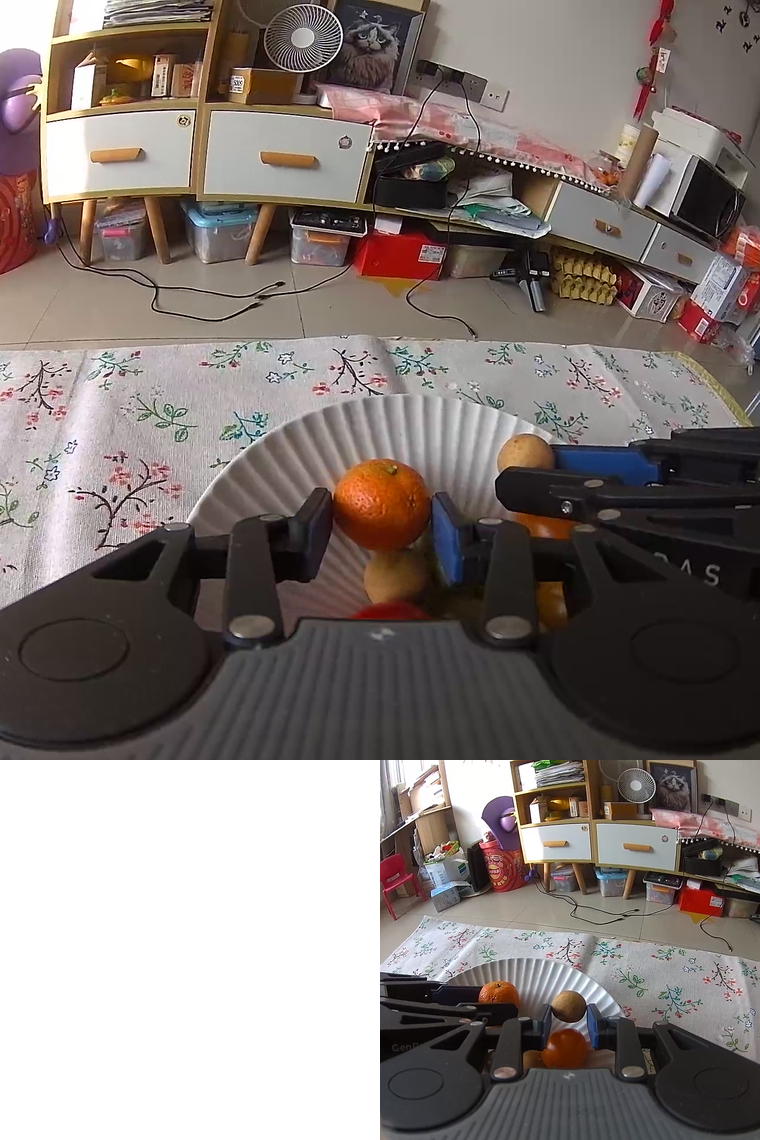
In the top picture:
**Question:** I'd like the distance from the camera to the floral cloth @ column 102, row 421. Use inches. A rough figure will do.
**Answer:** 8 in

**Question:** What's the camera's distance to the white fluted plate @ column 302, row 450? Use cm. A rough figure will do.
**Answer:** 17 cm

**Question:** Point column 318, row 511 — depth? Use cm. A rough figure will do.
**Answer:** 12 cm

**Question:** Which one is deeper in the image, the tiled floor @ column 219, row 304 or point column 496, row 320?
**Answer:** point column 496, row 320

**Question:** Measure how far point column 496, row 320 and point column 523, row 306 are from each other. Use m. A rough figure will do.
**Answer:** 0.15 m

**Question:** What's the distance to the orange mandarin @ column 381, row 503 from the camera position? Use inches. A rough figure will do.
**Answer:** 5 in

